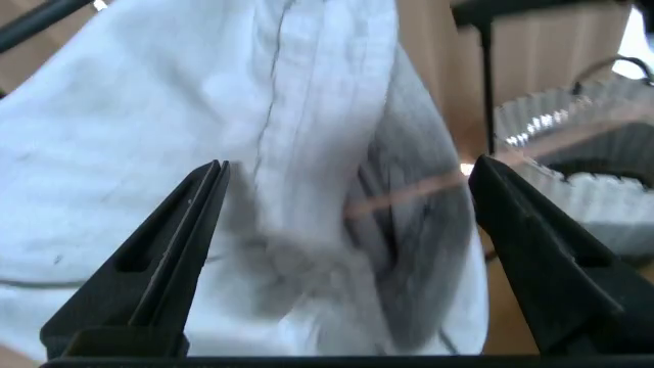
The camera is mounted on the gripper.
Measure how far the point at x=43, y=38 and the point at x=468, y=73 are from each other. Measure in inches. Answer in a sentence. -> Taking depth into account, the point at x=43, y=38 and the point at x=468, y=73 are 36.1 in apart.
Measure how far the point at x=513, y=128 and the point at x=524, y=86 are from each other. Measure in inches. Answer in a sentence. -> Taking depth into account, the point at x=513, y=128 and the point at x=524, y=86 are 10.7 in apart.
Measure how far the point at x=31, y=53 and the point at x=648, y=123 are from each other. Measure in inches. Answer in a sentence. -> Taking depth into account, the point at x=31, y=53 and the point at x=648, y=123 are 48.4 in apart.
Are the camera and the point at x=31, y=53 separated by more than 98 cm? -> no
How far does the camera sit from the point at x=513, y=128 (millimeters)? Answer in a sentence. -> The estimated depth of the point at x=513, y=128 from the camera is 827 mm.
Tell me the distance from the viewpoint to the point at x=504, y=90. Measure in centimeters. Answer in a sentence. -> The point at x=504, y=90 appears at a camera distance of 98.2 cm.
